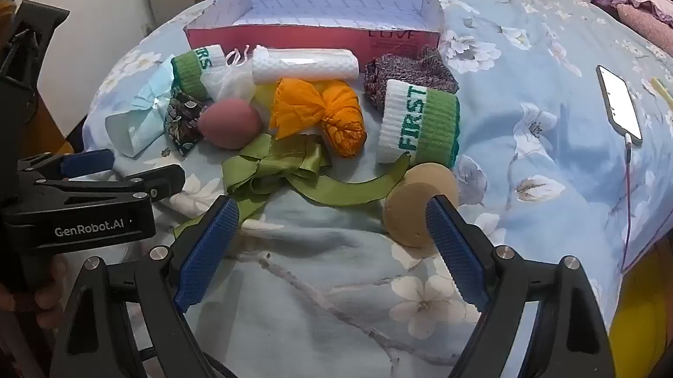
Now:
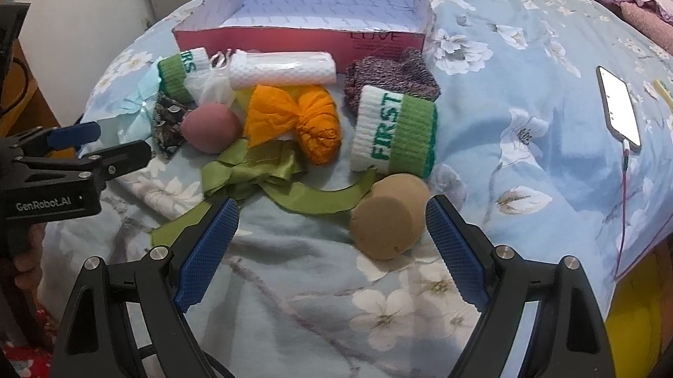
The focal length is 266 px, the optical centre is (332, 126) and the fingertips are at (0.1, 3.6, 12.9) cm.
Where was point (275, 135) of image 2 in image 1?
[302, 128]
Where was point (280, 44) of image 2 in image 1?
[298, 41]
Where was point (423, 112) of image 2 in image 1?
[447, 103]
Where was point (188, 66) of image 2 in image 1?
[204, 62]
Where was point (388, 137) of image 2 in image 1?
[415, 127]
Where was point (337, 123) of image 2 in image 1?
[361, 117]
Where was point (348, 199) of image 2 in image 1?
[377, 190]
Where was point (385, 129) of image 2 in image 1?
[412, 120]
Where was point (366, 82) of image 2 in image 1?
[387, 77]
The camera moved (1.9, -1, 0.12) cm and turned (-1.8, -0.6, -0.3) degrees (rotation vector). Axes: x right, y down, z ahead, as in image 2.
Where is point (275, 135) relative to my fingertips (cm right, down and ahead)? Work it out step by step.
Same point in image 1: (302, 128)
Lens distortion: small
Without the rotation = (302, 128) rotated by (1.8, 0.6, 0.3) degrees = (305, 119)
Parallax in x = 305 - 275 = 30 px
Pixels from centre = 305 - 332 = -27 px
Depth = (focal length · move right - pixels from centre · move ahead) / parallax = (266 · 1.9 - (-27) · 0.12) / 30 = (505.4 - (-3.24)) / 30 = 508.64 / 30 = 17.0 cm
Right of the camera = (x - centre x) · depth / focal length = (275 - 332) · 17.0 / 266 = -3.6 cm
Down from the camera = (y - centre y) · depth / focal length = (135 - 126) · 17.0 / 266 = 0.6 cm
From the fingertips = (right, down, depth) - fingertips = (-3.6, 0.6, 17.0) - (0.1, 3.6, 12.9) = (-3.7, -3.0, 4.1) cm
Between the fingers? no
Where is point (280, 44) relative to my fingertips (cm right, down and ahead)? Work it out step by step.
Same point in image 1: (298, 41)
Lens distortion: small
Without the rotation = (298, 41) rotated by (1.8, 0.6, 0.3) degrees = (301, 32)
Parallax in x = 301 - 280 = 21 px
Pixels from centre = 301 - 332 = -31 px
Depth = (focal length · move right - pixels from centre · move ahead) / parallax = (266 · 1.9 - (-31) · 0.12) / 21 = (505.4 - (-3.72)) / 21 = 509.12 / 21 = 24.2 cm
Right of the camera ≈ -5.0 cm
Down from the camera ≈ -7.8 cm
From the fingertips = (right, down, depth) - fingertips = (-5.0, -7.8, 24.2) - (0.1, 3.6, 12.9) = (-5.1, -11.4, 11.3) cm
Between the fingers? no
